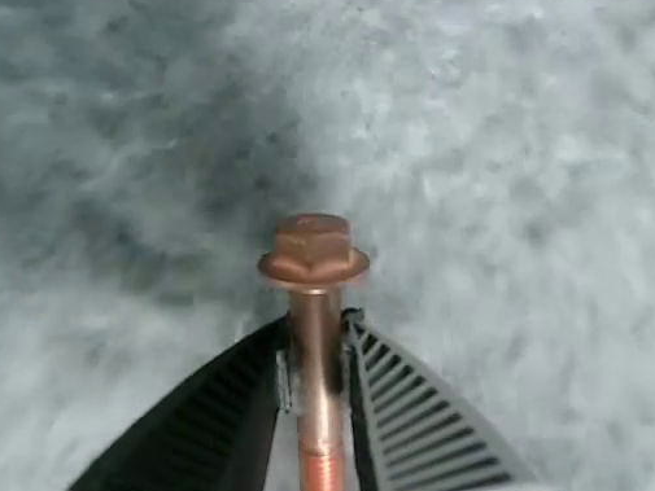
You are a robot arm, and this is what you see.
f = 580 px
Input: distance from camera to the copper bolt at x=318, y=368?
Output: approx. 12.0 cm
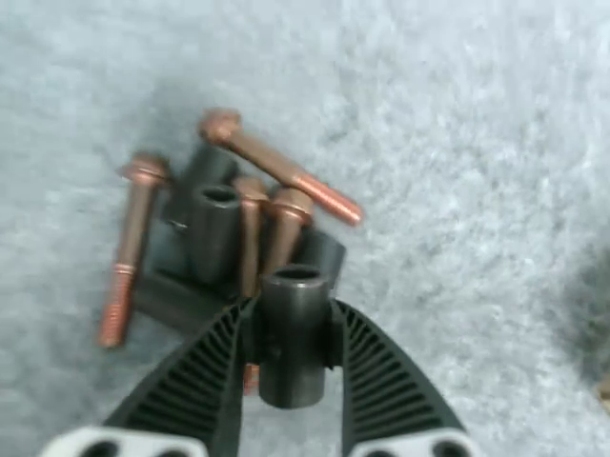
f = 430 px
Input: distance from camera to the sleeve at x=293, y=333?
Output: approx. 11.3 cm
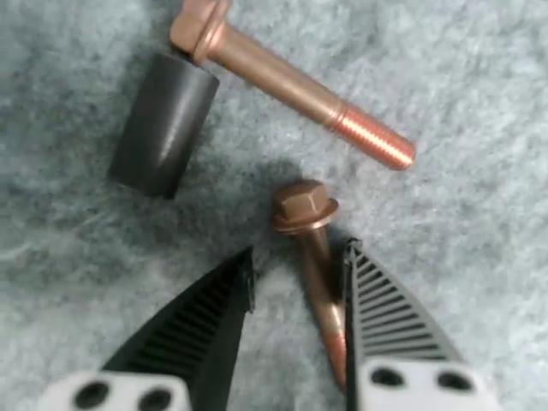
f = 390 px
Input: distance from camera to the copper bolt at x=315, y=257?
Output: approx. 11.3 cm
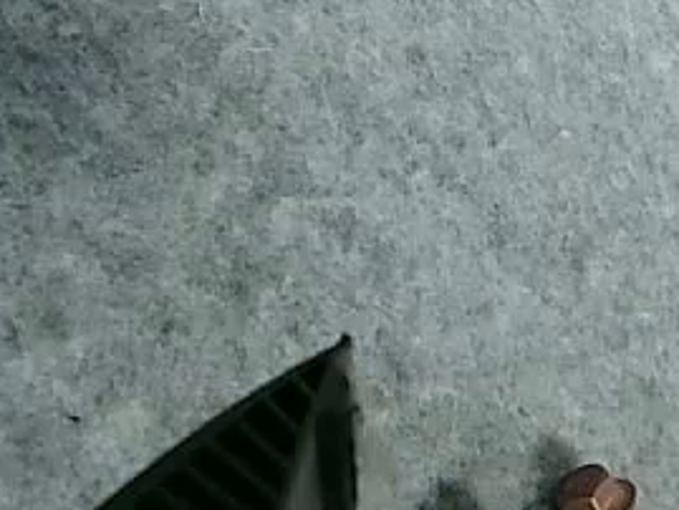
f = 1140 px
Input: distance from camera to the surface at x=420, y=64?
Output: approx. 27.7 cm
